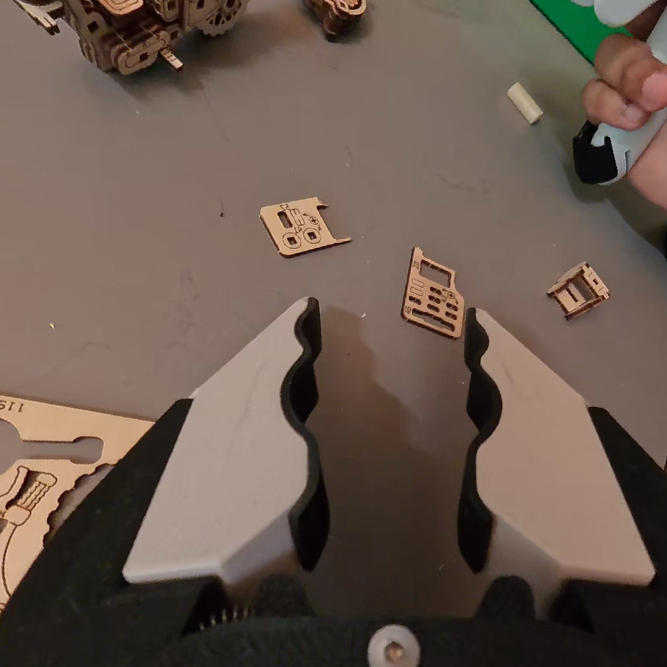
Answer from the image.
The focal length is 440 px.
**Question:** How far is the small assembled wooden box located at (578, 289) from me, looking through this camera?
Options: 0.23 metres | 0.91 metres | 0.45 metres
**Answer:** 0.23 metres

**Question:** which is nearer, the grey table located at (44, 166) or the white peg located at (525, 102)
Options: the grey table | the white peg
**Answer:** the grey table

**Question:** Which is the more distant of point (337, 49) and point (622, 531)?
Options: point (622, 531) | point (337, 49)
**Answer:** point (337, 49)

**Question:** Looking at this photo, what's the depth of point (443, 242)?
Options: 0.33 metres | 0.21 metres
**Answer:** 0.21 metres

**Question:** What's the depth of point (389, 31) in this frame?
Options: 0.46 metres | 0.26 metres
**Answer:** 0.26 metres

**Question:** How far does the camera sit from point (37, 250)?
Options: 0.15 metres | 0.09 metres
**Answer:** 0.15 metres

